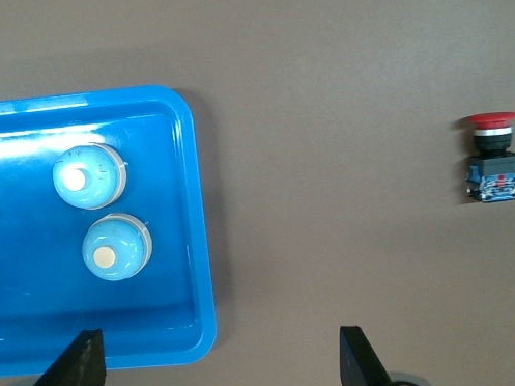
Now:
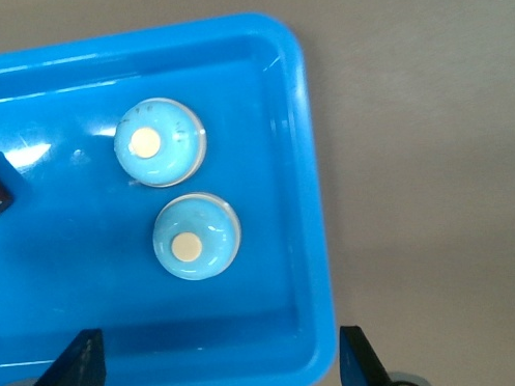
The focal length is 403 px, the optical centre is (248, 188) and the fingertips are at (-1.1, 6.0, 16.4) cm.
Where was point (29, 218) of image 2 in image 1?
out of view
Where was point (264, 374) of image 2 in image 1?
[163, 351]
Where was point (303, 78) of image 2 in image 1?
[193, 135]
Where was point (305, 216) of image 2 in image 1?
[193, 235]
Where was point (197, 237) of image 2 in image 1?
[112, 250]
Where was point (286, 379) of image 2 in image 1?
[179, 355]
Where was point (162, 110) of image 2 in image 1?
[88, 155]
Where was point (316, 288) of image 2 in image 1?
[201, 290]
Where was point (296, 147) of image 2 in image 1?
[188, 187]
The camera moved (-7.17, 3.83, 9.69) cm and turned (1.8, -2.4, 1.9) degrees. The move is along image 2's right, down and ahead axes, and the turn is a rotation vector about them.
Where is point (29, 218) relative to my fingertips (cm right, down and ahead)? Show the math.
In image 1: out of view, so can't triangulate
Depth by eye ~ 31.7 cm
Right of the camera ~ -17.4 cm
Down from the camera ~ 2.4 cm
From the fingertips = (right, down, depth) - fingertips = (-17.4, 2.4, 31.7) - (-1.1, 6.0, 16.4) = (-16.3, -3.6, 15.3) cm
Between the fingers? no
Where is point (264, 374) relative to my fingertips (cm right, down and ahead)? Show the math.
In image 1: (163, 351)
Lens distortion: small
Corrected for the turn = (163, 351) rotated by (-1.8, 2.4, -1.9) degrees = (185, 367)
Parallax in x = 185 - 264 = -79 px
Pixels from centre = 185 - 248 = -63 px
Depth = (focal length * move right - pixels from centre * move ahead) / parallax = (403 * (-7.17) - (-63) * 9.69) / (-79) = (-2889.51 - (-610.47)) / (-79) = -2279.04 / (-79) = 28.8 cm
Right of the camera = (x - centre x) * depth / focal length = (264 - 248) * 28.8 / 403 = 1.1 cm
Down from the camera = (y - centre y) * depth / focal length = (374 - 188) * 28.8 / 403 = 13.3 cm
From the fingertips = (right, down, depth) - fingertips = (1.1, 13.3, 28.8) - (-1.1, 6.0, 16.4) = (2.2, 7.3, 12.4) cm
Between the fingers? no
